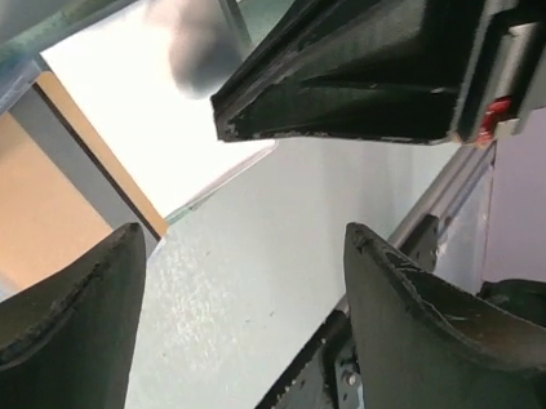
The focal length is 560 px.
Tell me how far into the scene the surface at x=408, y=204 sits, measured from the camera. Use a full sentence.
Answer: Looking through the camera, the surface at x=408, y=204 is about 49.8 cm away.
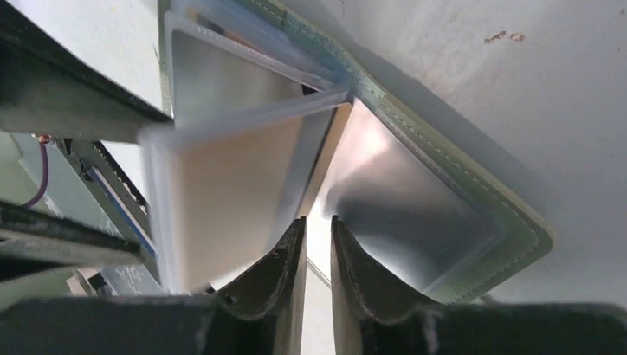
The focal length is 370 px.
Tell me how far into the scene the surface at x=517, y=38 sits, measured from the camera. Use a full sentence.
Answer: Looking through the camera, the surface at x=517, y=38 is about 8.2 cm away.
